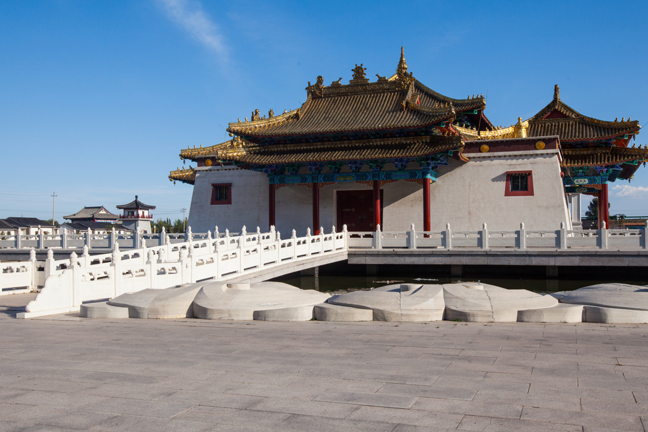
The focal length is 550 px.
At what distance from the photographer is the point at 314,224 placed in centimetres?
2601

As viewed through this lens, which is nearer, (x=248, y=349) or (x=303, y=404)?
(x=303, y=404)

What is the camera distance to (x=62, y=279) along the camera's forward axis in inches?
399

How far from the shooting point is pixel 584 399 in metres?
4.26

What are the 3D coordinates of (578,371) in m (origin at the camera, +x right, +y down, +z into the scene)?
(2.39, 1.46, 5.19)

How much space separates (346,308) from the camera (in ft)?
28.2

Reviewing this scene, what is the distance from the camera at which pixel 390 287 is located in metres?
10.3

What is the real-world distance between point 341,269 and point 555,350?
17.5m

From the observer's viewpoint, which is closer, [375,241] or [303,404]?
[303,404]

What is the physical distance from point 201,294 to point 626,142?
1052 inches

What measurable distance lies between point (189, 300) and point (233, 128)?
709 inches

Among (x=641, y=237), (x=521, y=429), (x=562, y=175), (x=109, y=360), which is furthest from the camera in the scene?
(x=562, y=175)

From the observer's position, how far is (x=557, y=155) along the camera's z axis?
2520 cm

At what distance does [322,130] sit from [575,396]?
73.0ft

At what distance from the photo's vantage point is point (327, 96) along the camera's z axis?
28.6 metres

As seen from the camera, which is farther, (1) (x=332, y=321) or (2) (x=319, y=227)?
(2) (x=319, y=227)

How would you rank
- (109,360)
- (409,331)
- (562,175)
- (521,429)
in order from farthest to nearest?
(562,175), (409,331), (109,360), (521,429)

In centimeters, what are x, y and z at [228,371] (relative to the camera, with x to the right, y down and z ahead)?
(-93, 150, 533)

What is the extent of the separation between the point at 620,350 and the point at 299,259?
13379 mm

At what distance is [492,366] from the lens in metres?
5.42

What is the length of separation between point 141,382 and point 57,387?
2.29 feet

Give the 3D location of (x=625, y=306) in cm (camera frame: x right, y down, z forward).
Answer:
(456, 137, 836)

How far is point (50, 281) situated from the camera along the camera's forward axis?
994 centimetres
